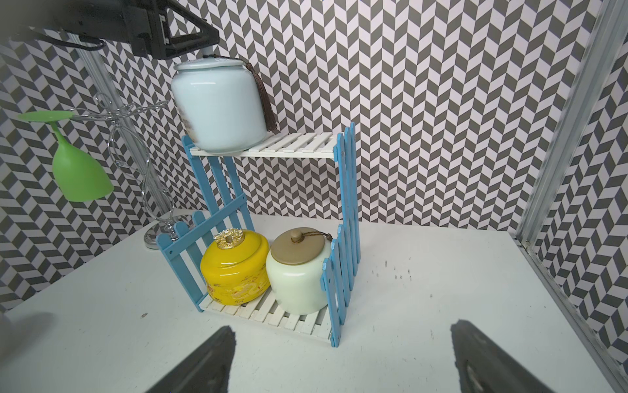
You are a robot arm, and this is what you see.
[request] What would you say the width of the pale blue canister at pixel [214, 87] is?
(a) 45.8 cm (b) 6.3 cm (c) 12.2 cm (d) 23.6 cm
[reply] c
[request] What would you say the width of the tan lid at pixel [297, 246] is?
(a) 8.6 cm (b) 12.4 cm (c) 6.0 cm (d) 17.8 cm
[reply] c
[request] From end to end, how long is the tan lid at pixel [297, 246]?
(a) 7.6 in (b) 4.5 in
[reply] b
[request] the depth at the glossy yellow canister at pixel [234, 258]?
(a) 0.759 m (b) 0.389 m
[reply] b
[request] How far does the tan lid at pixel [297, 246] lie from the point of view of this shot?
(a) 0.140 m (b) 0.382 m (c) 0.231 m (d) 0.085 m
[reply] b
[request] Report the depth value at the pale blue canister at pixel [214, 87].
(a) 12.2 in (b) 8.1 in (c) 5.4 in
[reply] a
